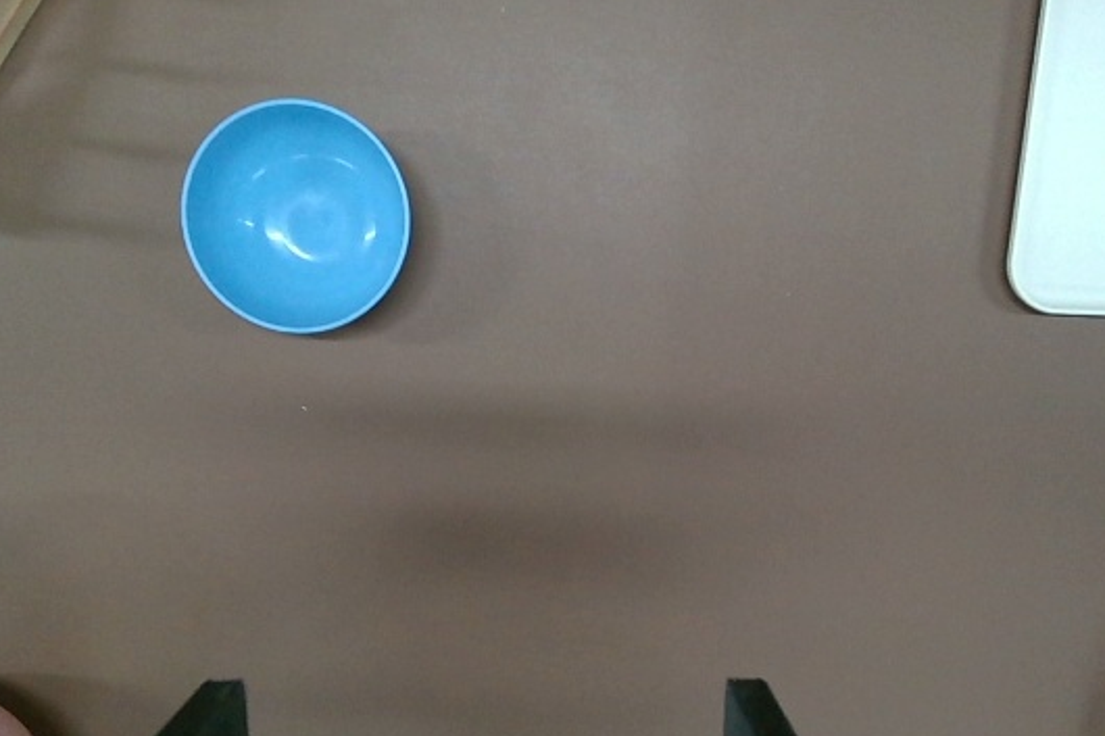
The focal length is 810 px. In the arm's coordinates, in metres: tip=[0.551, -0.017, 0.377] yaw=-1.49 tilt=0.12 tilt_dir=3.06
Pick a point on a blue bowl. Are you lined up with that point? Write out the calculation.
Blue bowl: pixel (295, 199)
Where the gripper would land: (536, 366)
Error right in the image ≈ -0.150 m
Error up in the image ≈ 0.110 m
Image right, in the arm's axes = (cos(yaw), sin(yaw)) = (cos(-1.49), sin(-1.49)) = (0.081, -0.997)
Image up, in the arm's axes = (-sin(yaw), cos(yaw)) = (0.997, 0.081)
Move = error right × image right + error up × image up = -0.150 × (0.081, -0.997) + 0.110 × (0.997, 0.081) = (0.098, 0.158) m
Goal = tip + move = (0.551, -0.017) + (0.098, 0.158) = (0.649, 0.141) m
Distance to move = √(0.098² + 0.158²) = 0.186 m
Lined up (within 0.02 m)? 0.186 ≥ 0.02, so no
